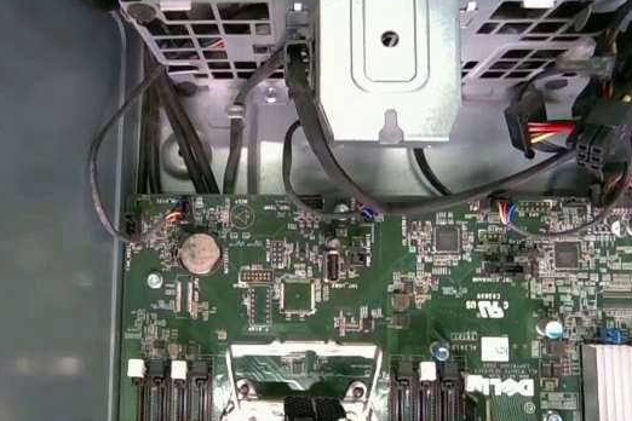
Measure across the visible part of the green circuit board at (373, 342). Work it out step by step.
True span ≈ 22.5 cm
Opposite edges: (121, 338), (580, 347)
Apparent span = √((580 − 121)² + (347 − 338)²) = 459 px
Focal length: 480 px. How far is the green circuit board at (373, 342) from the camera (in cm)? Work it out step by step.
Distance from the camera = focal length × true span / apparent span = 480 × 22.5 / 459 = 23.5 cm
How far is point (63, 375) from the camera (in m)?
0.186
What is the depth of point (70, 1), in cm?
18.9
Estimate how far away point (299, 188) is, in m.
0.255
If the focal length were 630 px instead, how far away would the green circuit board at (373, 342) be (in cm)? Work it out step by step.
Distance from the camera = focal length × true span / apparent span = 630 × 22.5 / 459 = 30.9 cm
